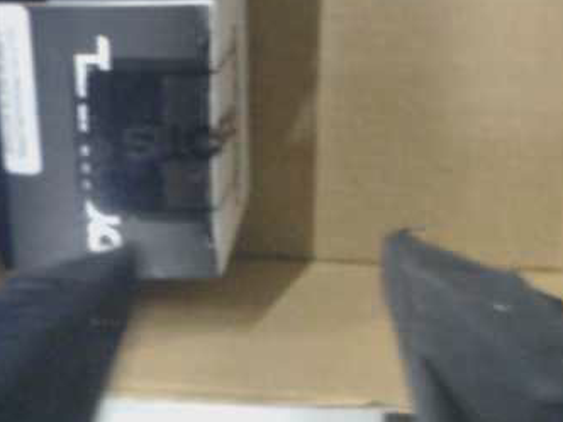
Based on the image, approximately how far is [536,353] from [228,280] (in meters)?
0.172

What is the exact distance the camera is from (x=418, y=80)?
265 millimetres

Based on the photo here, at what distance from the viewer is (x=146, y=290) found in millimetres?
266

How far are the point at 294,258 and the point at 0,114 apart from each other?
0.085m

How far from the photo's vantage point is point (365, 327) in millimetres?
250

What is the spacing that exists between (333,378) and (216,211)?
0.045 metres

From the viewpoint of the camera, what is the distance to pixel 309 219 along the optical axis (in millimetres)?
280

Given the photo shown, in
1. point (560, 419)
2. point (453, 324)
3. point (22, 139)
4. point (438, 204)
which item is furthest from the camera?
point (438, 204)

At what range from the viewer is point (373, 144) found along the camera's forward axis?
27.2 cm

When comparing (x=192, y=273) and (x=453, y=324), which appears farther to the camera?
(x=192, y=273)

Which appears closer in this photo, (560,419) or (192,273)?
(560,419)

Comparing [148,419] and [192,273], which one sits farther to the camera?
[148,419]

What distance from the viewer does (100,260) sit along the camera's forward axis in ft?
0.448

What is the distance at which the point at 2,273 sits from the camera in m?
0.245

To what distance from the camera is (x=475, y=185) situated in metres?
0.274

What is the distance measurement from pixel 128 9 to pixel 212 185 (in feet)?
0.137

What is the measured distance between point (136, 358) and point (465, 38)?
4.18 inches

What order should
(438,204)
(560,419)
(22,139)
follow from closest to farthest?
1. (560,419)
2. (22,139)
3. (438,204)

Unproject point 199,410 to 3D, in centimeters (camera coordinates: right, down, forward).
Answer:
(-2.3, 5.6, 30.7)

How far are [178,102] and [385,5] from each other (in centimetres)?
5.8

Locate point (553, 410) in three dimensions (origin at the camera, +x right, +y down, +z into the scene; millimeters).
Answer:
(23, 17, 93)

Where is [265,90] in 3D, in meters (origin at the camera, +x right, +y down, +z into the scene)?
(-0.004, -0.029, 0.270)

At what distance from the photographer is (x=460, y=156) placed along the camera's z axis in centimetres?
27.1
